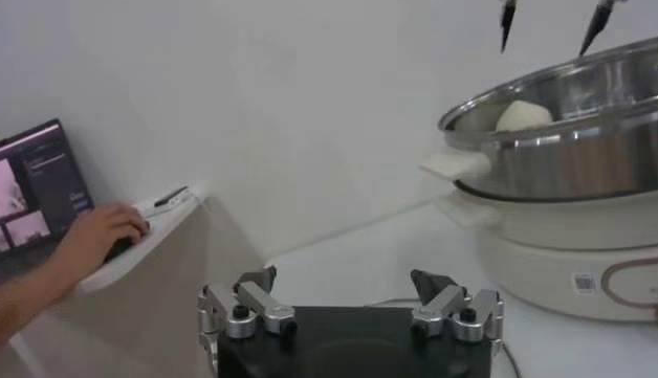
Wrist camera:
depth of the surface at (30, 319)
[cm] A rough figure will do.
39 cm.
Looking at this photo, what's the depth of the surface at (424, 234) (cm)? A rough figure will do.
64 cm.
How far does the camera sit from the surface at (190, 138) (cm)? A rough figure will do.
73 cm.
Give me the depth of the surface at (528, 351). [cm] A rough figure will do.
35 cm.
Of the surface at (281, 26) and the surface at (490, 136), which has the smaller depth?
The surface at (490, 136).
